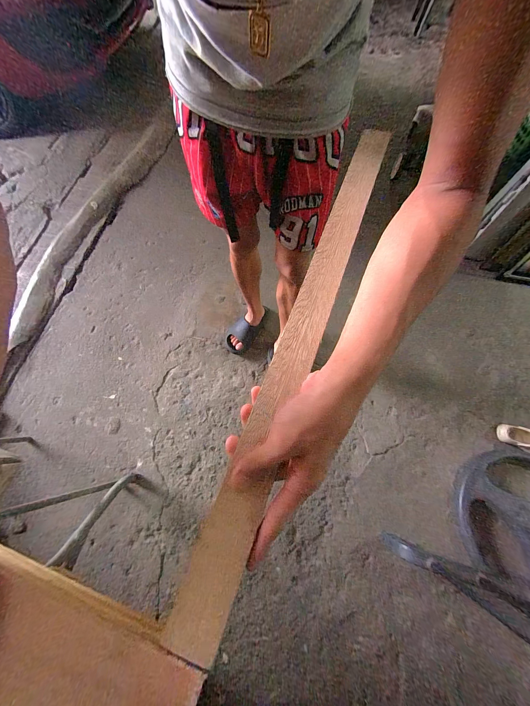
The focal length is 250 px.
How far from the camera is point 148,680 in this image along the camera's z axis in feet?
0.52

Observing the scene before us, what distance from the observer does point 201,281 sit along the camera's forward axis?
123.7 centimetres

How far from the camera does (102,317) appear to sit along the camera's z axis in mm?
1185

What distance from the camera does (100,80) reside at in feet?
5.03

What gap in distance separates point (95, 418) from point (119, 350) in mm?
296

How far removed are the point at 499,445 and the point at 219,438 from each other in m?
1.10

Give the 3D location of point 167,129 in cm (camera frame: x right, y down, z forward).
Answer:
(-62.8, -144.2, 160.5)

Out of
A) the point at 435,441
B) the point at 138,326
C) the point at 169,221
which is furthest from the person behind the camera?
the point at 169,221

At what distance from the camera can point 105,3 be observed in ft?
4.72

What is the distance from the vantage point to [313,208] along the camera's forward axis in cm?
50.7

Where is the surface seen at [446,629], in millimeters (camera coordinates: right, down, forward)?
(532, 814, 734)

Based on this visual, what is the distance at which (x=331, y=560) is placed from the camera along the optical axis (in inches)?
32.87

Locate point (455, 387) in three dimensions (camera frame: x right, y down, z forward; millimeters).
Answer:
(848, 156, 1113)

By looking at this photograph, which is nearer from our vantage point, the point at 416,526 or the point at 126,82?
the point at 416,526

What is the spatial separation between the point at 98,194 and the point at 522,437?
2372 mm

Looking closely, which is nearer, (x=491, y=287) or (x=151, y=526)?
(x=151, y=526)

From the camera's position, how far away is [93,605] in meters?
0.17

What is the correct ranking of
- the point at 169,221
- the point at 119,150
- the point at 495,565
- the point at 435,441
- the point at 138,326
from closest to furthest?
the point at 495,565
the point at 435,441
the point at 138,326
the point at 169,221
the point at 119,150

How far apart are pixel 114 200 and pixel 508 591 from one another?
7.603ft

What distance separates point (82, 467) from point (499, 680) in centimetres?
137.8

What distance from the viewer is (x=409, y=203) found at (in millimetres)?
251

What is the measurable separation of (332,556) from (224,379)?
72.9 centimetres
